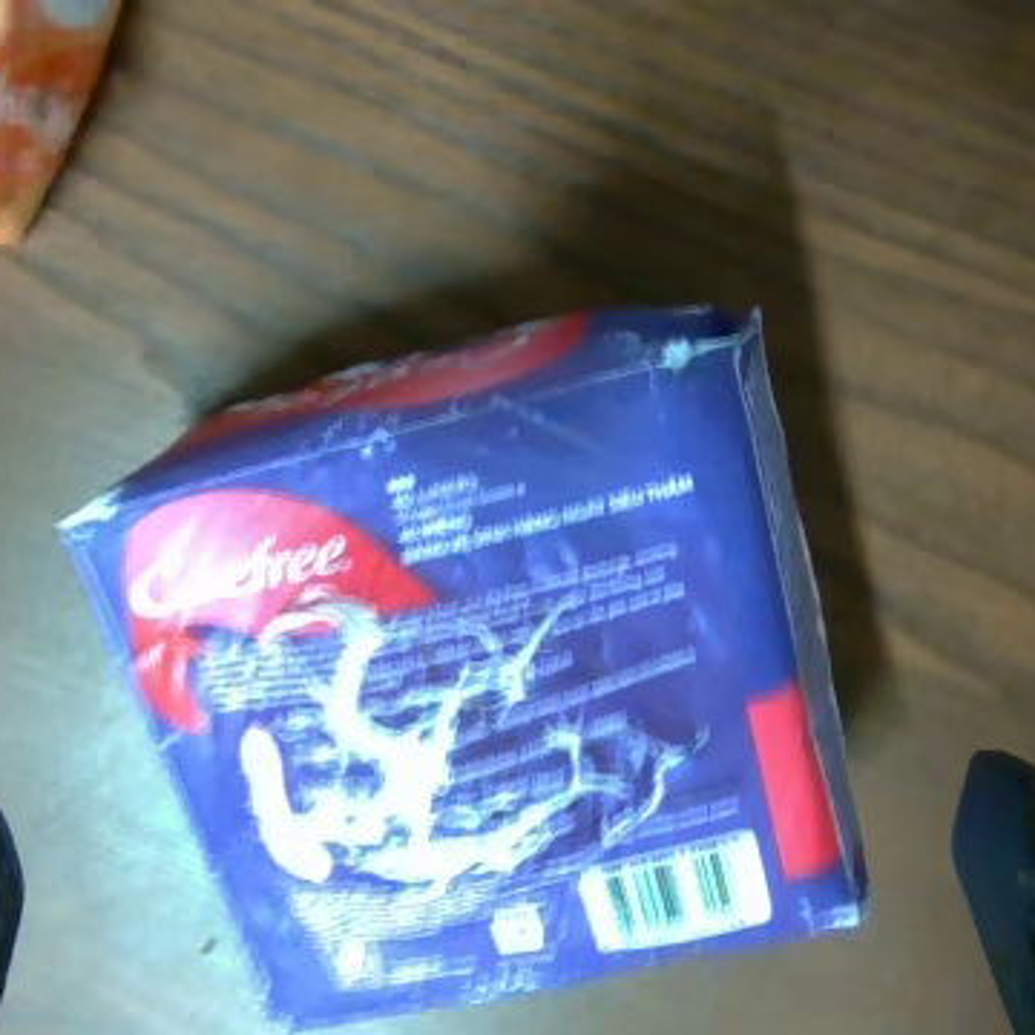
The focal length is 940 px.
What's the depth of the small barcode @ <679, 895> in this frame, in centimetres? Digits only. 17.0
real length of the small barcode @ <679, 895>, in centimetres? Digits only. 3.2
